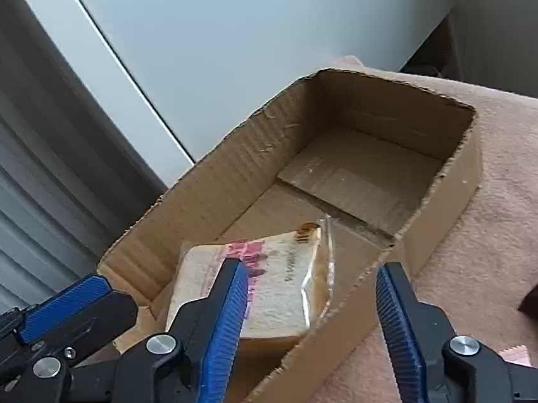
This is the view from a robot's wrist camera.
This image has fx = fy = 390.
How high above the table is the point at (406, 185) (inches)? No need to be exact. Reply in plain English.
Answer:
It's 0 inches up.
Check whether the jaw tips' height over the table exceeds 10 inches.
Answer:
nope
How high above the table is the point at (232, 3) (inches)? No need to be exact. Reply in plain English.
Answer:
Its height is 5 inches.
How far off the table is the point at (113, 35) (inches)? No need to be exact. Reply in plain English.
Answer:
Its height is 7 inches.
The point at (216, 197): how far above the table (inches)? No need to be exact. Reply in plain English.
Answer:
It's 1 inch up.
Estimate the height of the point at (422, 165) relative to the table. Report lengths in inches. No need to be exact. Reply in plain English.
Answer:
Its height is 0 inches.
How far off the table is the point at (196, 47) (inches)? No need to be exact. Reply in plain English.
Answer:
It's 4 inches up.
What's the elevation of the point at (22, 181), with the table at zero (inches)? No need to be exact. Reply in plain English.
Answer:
Its height is 4 inches.
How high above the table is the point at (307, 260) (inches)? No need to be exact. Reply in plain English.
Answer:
Its height is 2 inches.
